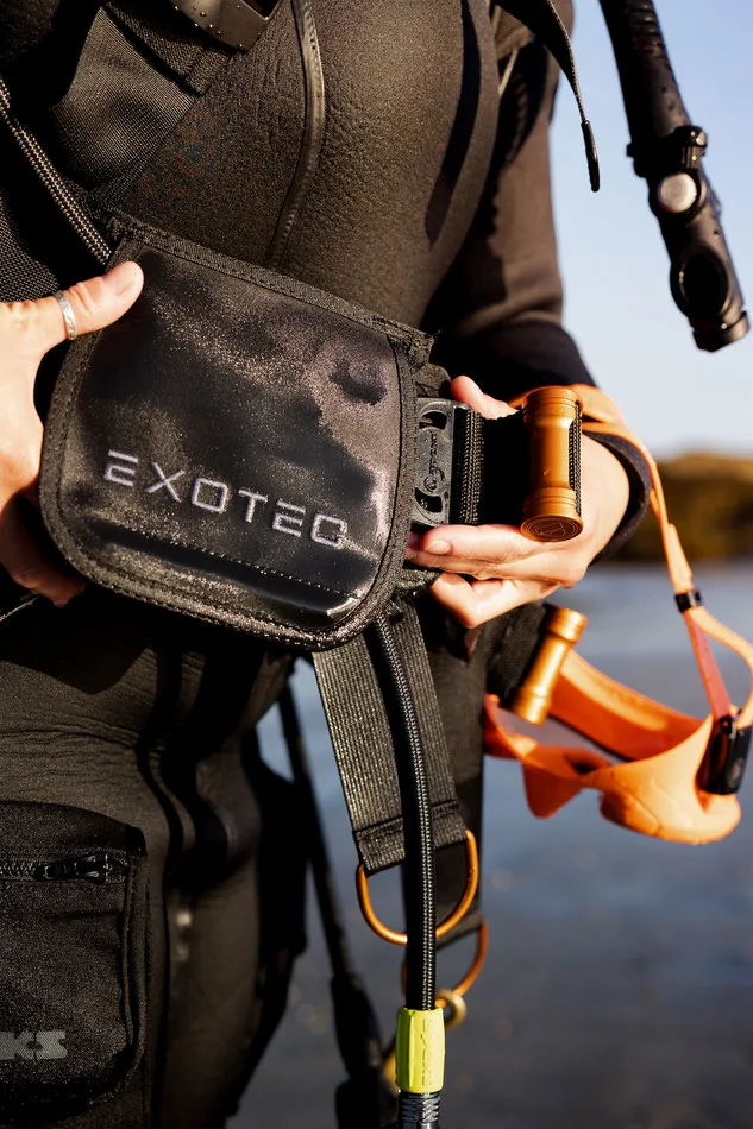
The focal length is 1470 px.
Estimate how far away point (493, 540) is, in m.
0.70
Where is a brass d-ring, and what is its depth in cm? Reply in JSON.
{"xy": [447, 920], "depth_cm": 80.3}
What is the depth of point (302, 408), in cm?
67.8
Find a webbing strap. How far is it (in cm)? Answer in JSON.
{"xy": [376, 744], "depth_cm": 76.3}
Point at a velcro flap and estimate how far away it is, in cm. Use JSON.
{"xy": [238, 449], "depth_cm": 66.3}
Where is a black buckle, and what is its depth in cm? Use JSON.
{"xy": [435, 461], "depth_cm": 71.1}
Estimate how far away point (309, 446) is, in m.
0.68
